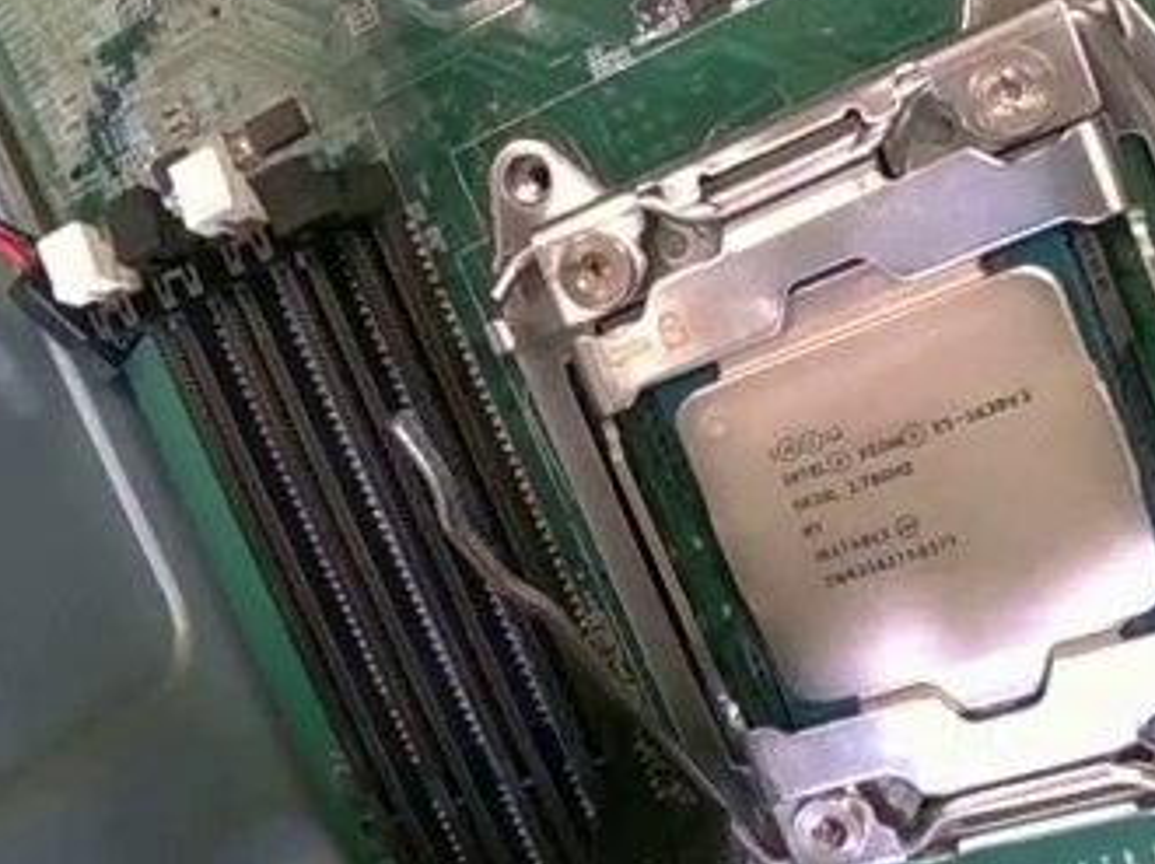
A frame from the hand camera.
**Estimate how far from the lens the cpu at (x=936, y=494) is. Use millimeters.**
146 millimeters or so.

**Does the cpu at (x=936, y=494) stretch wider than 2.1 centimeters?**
Yes

